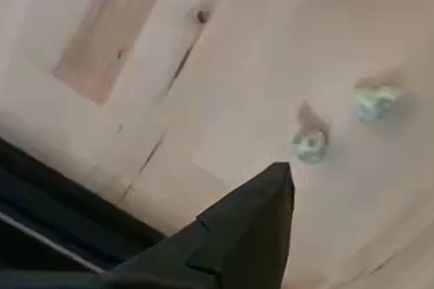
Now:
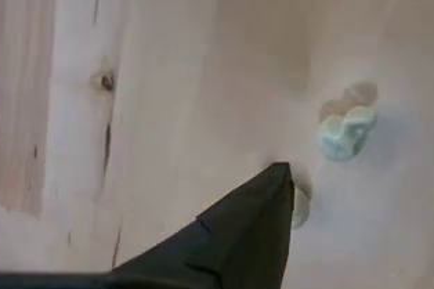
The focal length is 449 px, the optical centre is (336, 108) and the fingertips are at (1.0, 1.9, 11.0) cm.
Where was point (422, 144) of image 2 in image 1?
[427, 123]
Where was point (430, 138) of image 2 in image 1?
out of view
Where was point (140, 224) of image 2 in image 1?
[183, 133]
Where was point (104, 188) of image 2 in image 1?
[167, 95]
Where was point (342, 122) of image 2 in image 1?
[375, 95]
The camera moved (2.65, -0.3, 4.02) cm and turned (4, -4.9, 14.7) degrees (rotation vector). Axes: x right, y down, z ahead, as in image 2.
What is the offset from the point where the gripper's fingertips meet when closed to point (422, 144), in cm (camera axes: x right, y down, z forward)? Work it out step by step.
Same point in image 1: (427, 123)
Lens distortion: small
With the camera's turn undone = (427, 123) rotated by (-4, 4.9, -14.7) degrees = (473, 126)
Parallax in x = 473 - 422 = 51 px
Pixels from centre = 473 - 336 = 137 px
Depth = (focal length * move right - pixels from centre * move ahead) / parallax = (449 * 2.65 - 137 * 4.02) / 51 = (1189.85 - 550.74) / 51 = 639.11 / 51 = 12.5 cm
Right of the camera = (x - centre x) * depth / focal length = (422 - 336) * 12.5 / 449 = 2.4 cm
Down from the camera = (y - centre y) * depth / focal length = (144 - 108) * 12.5 / 449 = 1.0 cm
From the fingertips = (right, down, depth) - fingertips = (2.4, 1.0, 12.5) - (1.0, 1.9, 11.0) = (1.4, -0.9, 1.5) cm
Between the fingers? no
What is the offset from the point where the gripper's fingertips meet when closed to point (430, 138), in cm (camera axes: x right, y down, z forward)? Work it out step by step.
Same point in image 1: out of view, so can't triangulate
Depth by eye: about 13.1 cm
Right of the camera = (x - centre x) * depth / focal length = (430 - 336) * 13.1 / 449 = 2.7 cm
Down from the camera = (y - centre y) * depth / focal length = (138 - 108) * 13.1 / 449 = 0.9 cm
From the fingertips = (right, down, depth) - fingertips = (2.7, 0.9, 13.1) - (1.0, 1.9, 11.0) = (1.7, -1.0, 2.1) cm
Between the fingers? no
